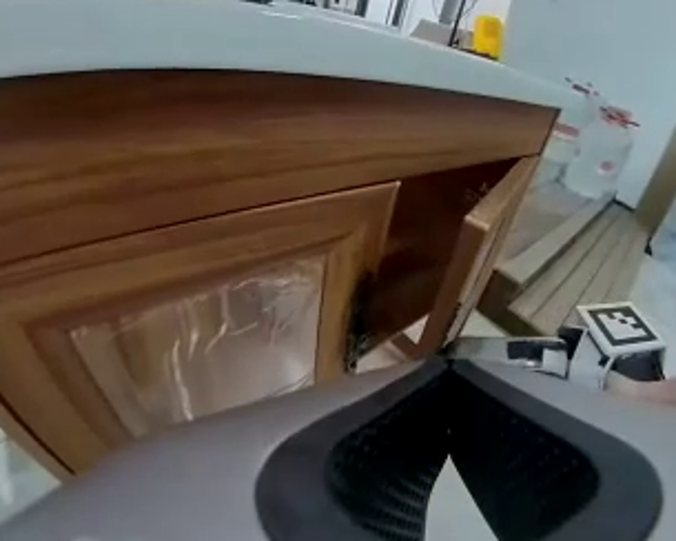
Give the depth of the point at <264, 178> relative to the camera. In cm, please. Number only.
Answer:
17.9
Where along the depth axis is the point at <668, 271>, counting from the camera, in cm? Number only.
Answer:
134.5
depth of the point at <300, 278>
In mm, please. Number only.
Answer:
240
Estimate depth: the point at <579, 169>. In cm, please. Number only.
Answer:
151.4
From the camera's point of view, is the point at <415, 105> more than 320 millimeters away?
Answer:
No.
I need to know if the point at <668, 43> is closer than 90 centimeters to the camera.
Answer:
No.
